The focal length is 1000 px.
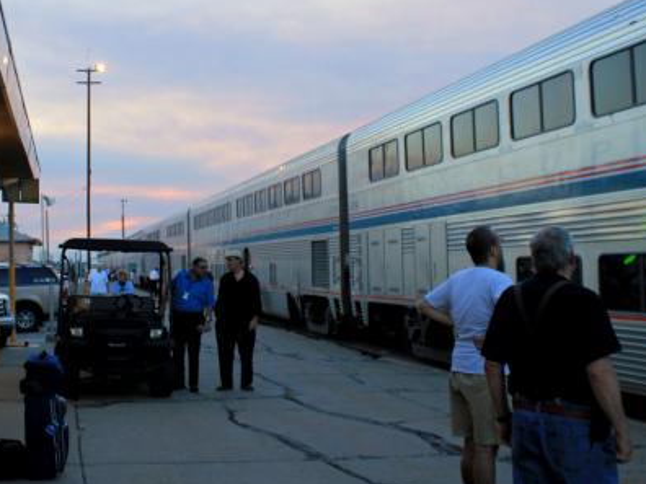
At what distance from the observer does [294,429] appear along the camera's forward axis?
32.5ft

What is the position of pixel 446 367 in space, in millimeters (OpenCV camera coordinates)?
(1923, 1965, 15938)

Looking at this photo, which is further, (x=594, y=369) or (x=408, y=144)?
(x=408, y=144)

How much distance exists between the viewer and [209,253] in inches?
1378

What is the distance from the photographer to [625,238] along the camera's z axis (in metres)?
10.1

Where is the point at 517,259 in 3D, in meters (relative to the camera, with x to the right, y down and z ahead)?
(2.36, 0.21, 12.35)

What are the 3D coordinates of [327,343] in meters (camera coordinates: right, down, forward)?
(0.08, 2.07, 20.68)

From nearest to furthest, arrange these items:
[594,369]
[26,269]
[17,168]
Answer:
[594,369] → [17,168] → [26,269]

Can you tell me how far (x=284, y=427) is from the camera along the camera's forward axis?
394 inches

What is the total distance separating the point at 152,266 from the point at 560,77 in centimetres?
3403

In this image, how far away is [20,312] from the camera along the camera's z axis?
2371cm

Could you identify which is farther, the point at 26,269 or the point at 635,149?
the point at 26,269

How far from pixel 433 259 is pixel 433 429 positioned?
5529mm

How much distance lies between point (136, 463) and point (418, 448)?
2.50 metres

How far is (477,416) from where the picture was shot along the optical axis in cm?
604

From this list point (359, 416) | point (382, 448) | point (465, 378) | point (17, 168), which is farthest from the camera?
point (17, 168)

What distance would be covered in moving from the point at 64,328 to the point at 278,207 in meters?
13.6

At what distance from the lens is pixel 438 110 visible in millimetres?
14961

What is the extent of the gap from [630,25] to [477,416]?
5680mm

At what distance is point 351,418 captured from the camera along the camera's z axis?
10.7m

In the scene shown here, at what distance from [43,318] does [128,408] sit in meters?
14.0

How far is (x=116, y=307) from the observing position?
1208cm

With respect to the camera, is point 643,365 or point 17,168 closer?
point 643,365
